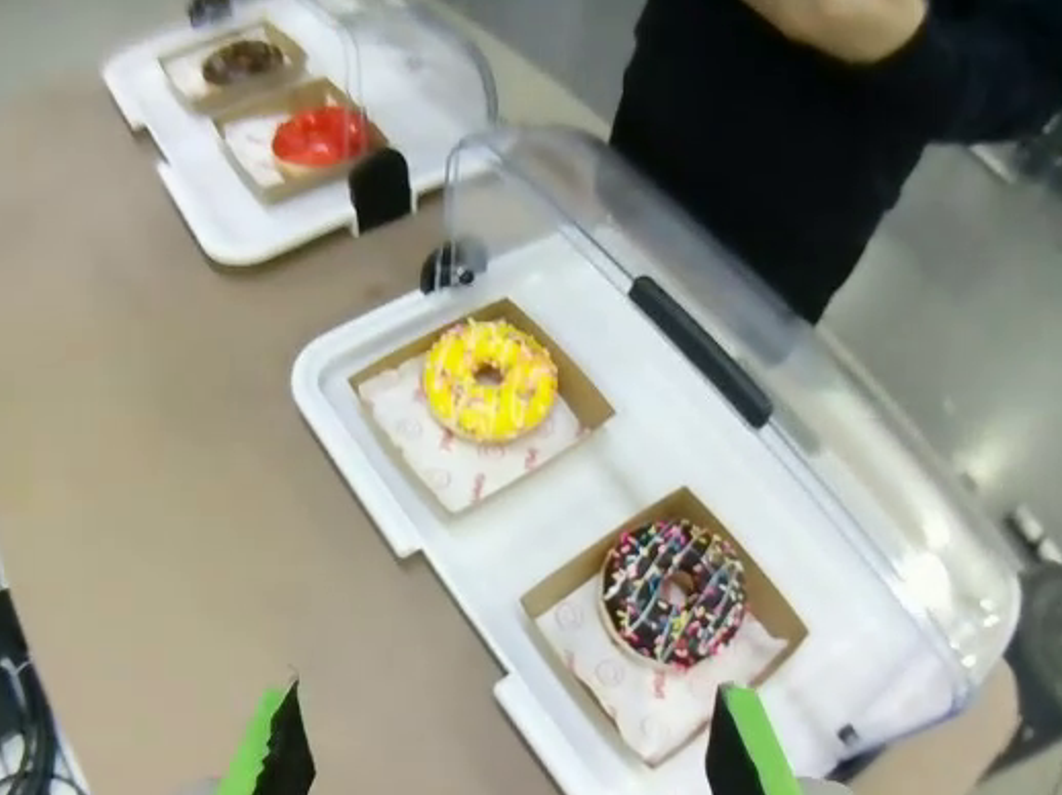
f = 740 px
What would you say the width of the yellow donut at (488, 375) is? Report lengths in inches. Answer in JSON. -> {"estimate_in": 3.7}
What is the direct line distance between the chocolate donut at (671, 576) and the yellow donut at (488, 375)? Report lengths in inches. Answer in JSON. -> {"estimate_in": 7.7}
